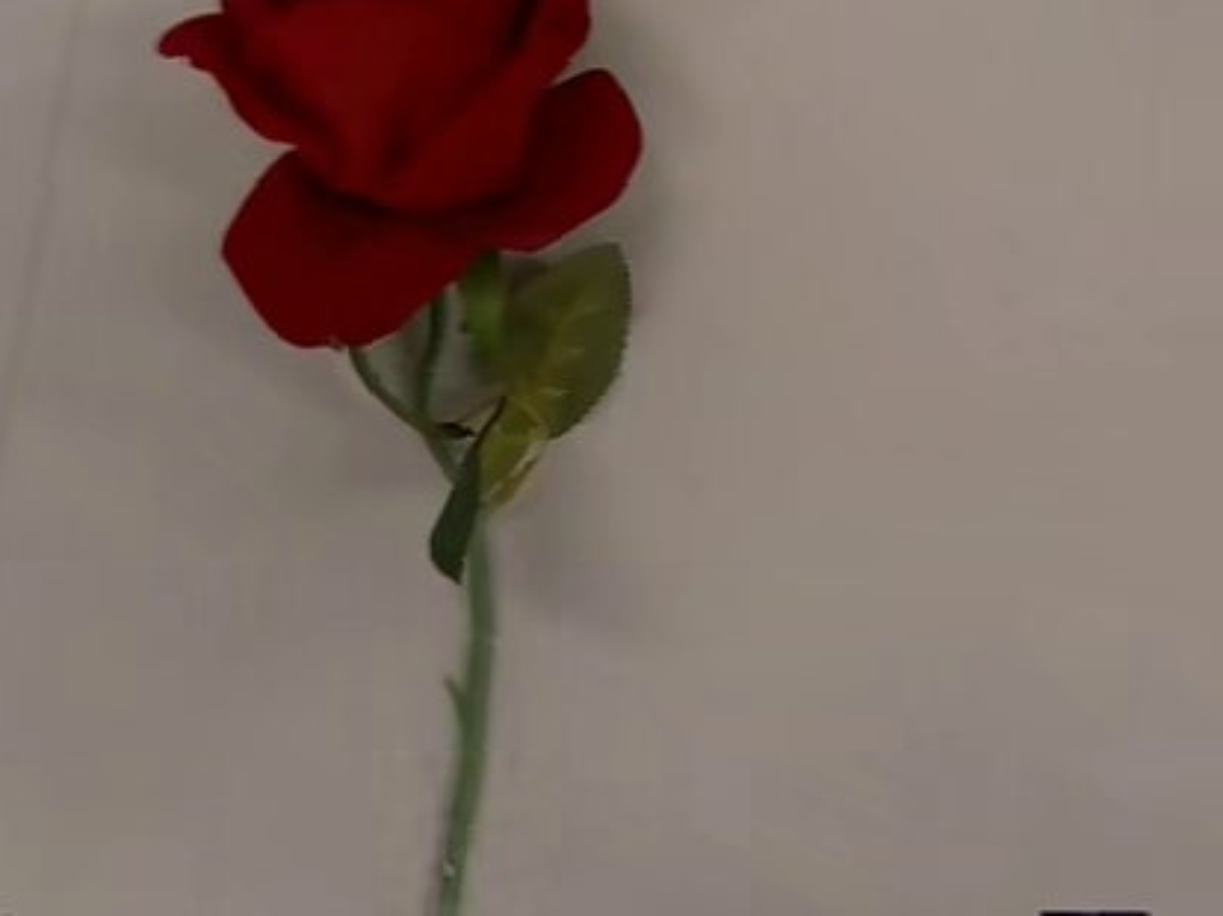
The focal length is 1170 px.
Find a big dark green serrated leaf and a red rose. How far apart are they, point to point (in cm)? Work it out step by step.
Big dark green serrated leaf: pixel (565, 335), depth ≈ 27.4 cm
Red rose: pixel (409, 66), depth ≈ 21.0 cm
Difference across the image ≈ 5.6 cm
Depth difference = 27.4 − 21.0 = 6.4 cm
Distance = √(difference across the image² + depth difference²) = √(5.6² + 6.4²) = 8.5 cm
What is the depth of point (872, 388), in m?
0.27
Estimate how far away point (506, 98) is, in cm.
21.8
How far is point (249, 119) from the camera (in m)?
0.22
